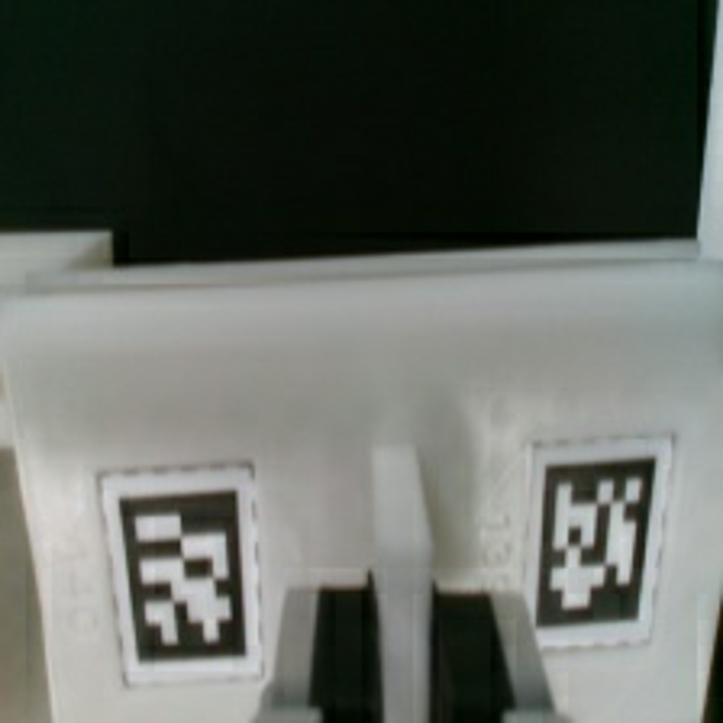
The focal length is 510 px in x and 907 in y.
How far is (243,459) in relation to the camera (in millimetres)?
115

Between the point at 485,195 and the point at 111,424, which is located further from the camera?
the point at 485,195

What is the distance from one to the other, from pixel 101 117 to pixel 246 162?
3.6cm

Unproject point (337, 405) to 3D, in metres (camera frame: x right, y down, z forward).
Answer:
(-0.007, 0.006, 0.114)

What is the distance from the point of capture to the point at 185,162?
134 mm

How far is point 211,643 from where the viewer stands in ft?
0.405

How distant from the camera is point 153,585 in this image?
0.120m

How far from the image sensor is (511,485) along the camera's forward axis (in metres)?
0.120

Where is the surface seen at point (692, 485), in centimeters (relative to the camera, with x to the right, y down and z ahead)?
(7.8, 1.8, 12.3)

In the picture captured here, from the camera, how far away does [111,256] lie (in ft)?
0.438

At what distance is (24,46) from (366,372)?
0.314ft

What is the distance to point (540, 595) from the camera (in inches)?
4.94

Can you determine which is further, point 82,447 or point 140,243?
point 140,243

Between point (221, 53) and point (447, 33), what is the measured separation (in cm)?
6.0

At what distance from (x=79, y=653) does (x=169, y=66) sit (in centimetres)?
8.4

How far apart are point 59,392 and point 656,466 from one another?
0.444 feet

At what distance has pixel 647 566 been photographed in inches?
4.95

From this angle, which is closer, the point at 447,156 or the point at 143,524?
the point at 143,524

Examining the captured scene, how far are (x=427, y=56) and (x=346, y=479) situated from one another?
0.227ft

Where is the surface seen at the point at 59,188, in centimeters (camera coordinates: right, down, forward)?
(-7.8, -2.4, 13.1)

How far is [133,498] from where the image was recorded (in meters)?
0.116
